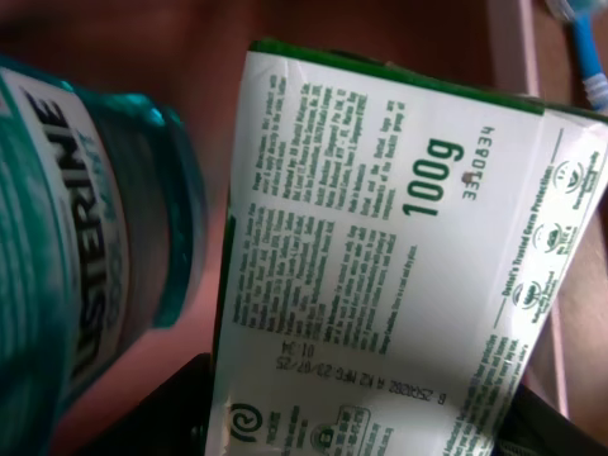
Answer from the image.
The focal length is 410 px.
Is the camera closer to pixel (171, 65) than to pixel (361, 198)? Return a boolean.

false

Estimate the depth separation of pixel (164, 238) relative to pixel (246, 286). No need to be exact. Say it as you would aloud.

six centimetres

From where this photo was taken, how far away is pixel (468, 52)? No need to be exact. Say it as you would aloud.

sixteen centimetres

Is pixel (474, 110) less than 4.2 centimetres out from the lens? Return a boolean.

false

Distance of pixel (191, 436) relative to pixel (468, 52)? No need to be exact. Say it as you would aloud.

seventeen centimetres

